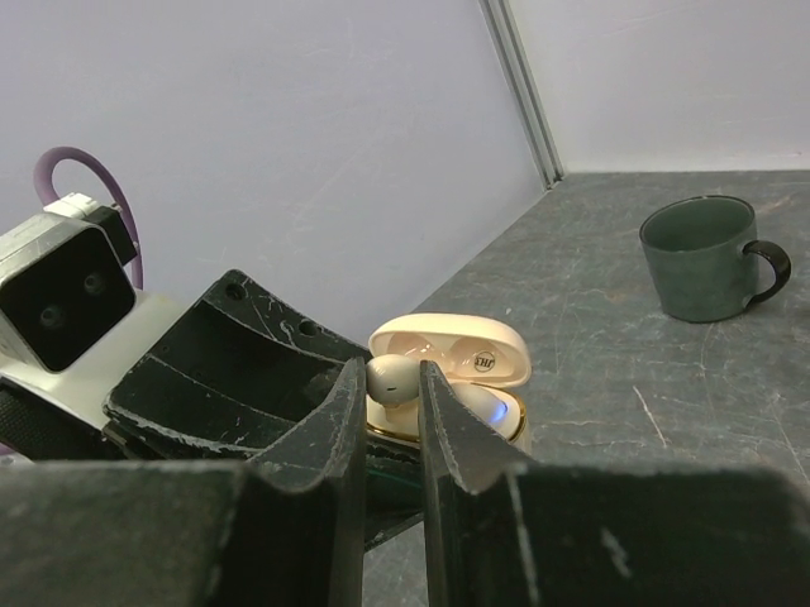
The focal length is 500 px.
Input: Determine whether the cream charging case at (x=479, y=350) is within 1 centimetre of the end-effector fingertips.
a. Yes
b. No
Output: b
